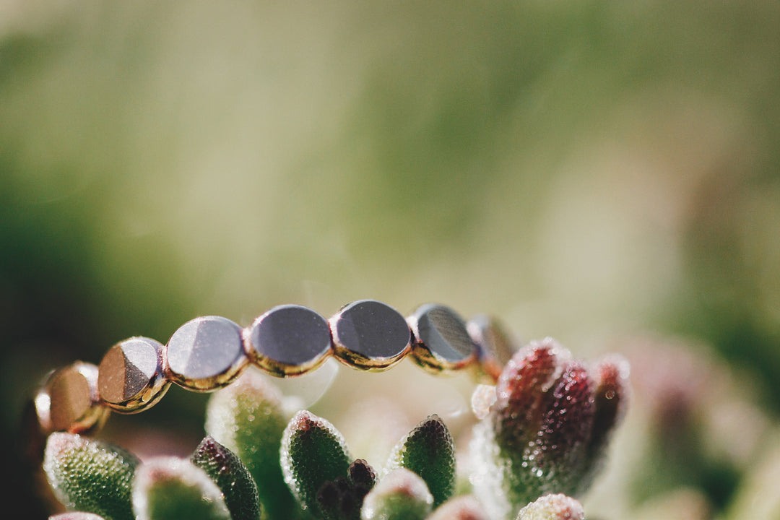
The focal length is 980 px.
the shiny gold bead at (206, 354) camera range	4 centimetres
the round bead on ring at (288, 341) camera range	4 centimetres
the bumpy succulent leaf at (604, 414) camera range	4 centimetres
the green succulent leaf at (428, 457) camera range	4 centimetres
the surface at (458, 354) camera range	4 centimetres
